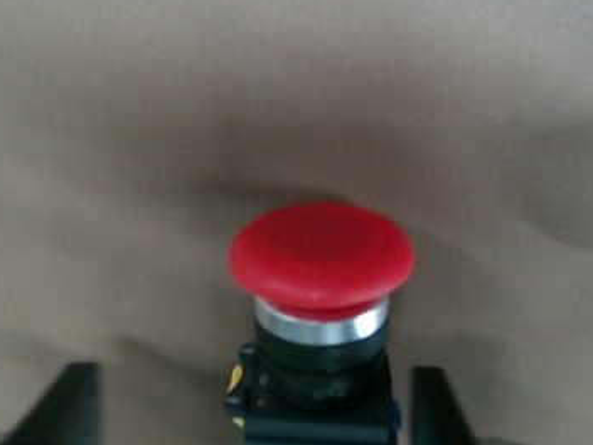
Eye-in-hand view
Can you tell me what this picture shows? A red mushroom-head push button with a silver collar and black base sits between two dark, blurry gripper fingers, against a plain brownish-grey surface.
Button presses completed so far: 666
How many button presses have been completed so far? So far, 666 button presses have been completed.
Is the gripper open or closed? Open
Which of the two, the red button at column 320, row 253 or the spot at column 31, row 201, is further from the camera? Comparing the spot at column 31, row 201 and the red button at column 320, row 253, the more distant object is the spot at column 31, row 201.
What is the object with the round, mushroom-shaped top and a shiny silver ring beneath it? A red push button
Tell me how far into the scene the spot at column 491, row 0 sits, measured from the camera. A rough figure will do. The camera sees the spot at column 491, row 0 at a depth of 5 inches.
